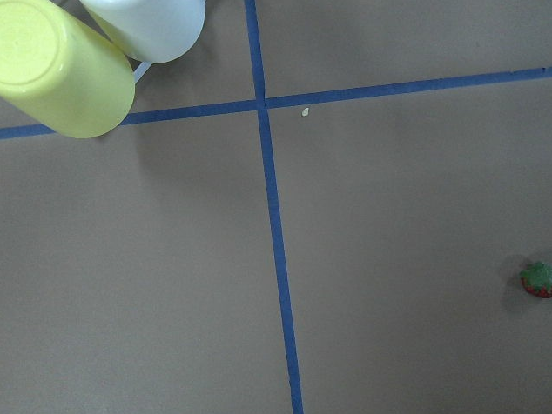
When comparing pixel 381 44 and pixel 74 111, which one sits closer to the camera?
pixel 74 111

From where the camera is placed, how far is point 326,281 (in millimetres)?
372

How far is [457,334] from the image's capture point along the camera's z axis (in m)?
0.38

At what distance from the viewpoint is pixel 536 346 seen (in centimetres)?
37.7

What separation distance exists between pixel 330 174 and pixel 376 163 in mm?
43

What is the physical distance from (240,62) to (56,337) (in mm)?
301

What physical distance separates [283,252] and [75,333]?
20.3 cm

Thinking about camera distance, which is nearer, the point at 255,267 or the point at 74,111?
the point at 74,111

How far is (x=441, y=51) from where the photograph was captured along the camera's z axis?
1.218 ft

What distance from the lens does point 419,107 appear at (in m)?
0.37

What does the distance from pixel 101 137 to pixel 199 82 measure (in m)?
0.10

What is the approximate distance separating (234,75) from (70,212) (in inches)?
7.60

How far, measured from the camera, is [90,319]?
1.205ft

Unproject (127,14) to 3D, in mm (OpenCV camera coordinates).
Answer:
(-83, -108, 228)

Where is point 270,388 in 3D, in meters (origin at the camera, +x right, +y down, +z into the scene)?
(-0.005, 0.167, 0.372)

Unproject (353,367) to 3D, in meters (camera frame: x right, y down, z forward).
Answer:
(0.071, 0.149, 0.374)

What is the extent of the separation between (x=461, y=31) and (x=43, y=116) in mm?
352

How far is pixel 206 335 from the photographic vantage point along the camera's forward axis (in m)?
0.37

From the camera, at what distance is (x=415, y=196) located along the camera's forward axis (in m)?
0.37

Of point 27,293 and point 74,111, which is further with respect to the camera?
point 27,293

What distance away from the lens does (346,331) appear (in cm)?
37.3
